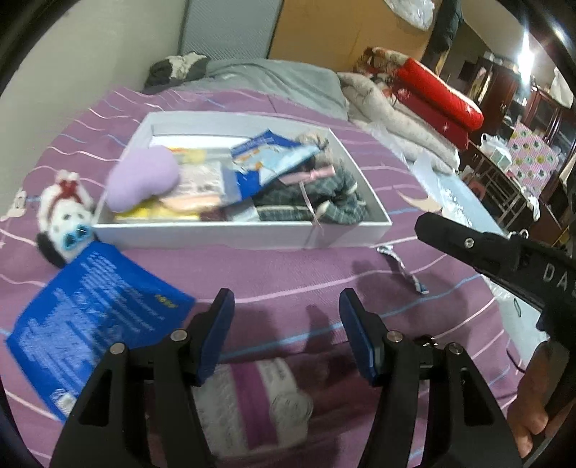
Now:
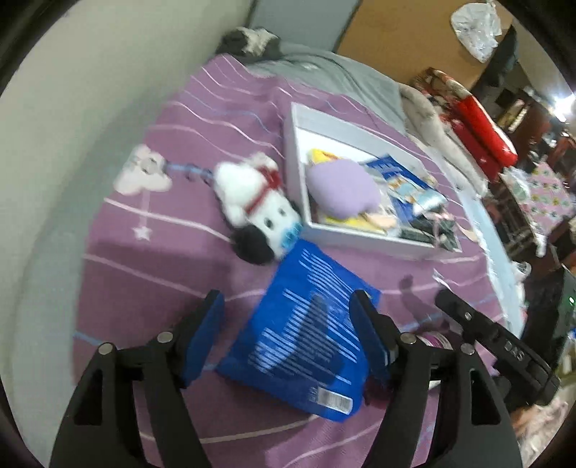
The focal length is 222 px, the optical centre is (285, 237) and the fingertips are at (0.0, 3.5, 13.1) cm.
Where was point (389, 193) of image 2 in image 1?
[227, 167]
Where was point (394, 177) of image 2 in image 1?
[252, 149]
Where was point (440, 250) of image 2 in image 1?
[329, 227]
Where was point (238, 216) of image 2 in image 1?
[43, 226]
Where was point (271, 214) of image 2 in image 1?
[57, 219]
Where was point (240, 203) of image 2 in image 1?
[44, 215]
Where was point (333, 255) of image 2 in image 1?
[134, 256]
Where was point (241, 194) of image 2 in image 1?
[44, 208]
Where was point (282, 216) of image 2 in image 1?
[65, 220]
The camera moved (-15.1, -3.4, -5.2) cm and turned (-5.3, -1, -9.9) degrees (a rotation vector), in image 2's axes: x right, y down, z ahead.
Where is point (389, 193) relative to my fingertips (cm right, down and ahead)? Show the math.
In image 1: (227, 167)
Lens distortion: too large to triangulate
Depth ≈ 22.7 cm
Right of the camera ≈ 11.8 cm
Down from the camera ≈ -5.0 cm
From the fingertips = (right, down, depth) − fingertips = (11.8, -5.0, 22.7) − (0.0, 3.5, 13.1) = (11.8, -8.5, 9.6) cm
Between the fingers? no
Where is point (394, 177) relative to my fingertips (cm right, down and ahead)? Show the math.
In image 1: (252, 149)
Lens distortion: too large to triangulate
Depth ≈ 25.1 cm
Right of the camera ≈ 13.9 cm
Down from the camera ≈ -7.6 cm
From the fingertips = (right, down, depth) − fingertips = (13.9, -7.6, 25.1) − (0.0, 3.5, 13.1) = (13.9, -11.1, 12.0) cm
Between the fingers? no
